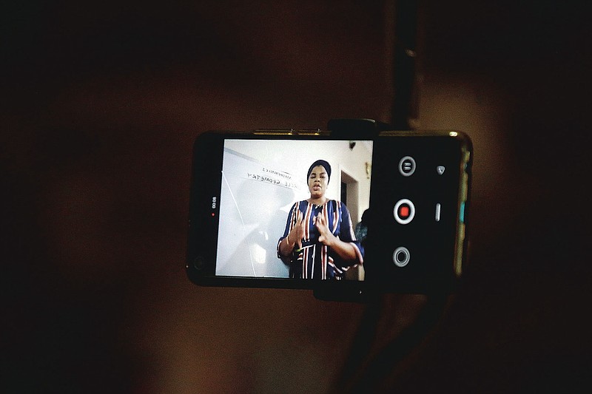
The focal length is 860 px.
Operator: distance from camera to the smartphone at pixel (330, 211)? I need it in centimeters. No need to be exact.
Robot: 48 cm
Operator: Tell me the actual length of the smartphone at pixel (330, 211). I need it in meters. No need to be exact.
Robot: 0.16 m
